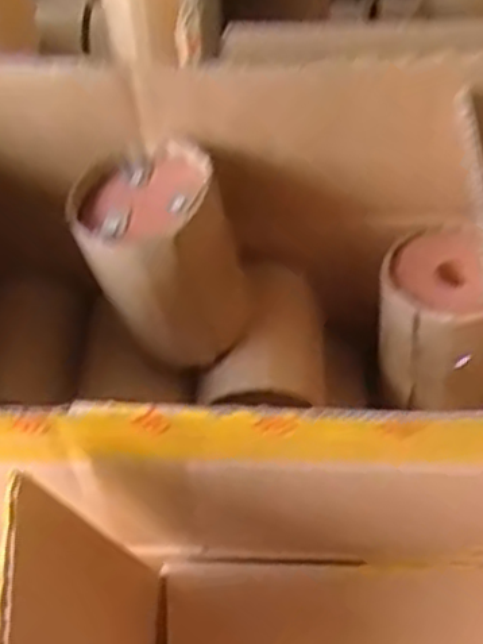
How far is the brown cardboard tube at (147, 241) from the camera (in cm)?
55.3
